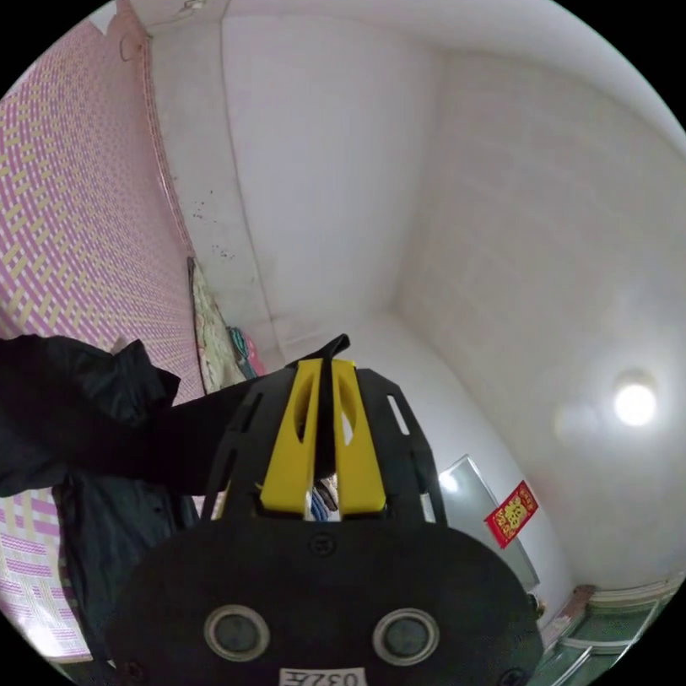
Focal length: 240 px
Operator: Estimate the camera's range to point <433, 403>.
Robot: around 2.20 meters
Operator: Point <145, 362> closer than point <492, 481>?
Robot: yep
Operator: Depth estimate for point <472, 435>, please.
Robot: around 2.04 meters
Operator: What is the distance between the camera and point <499, 482>?
Robot: around 1.79 meters
Operator: How far is point <432, 429> from me, looking through this camera?
Robot: around 2.06 meters
Operator: How far from the camera would you say point <441, 418> is?
Robot: around 2.12 meters
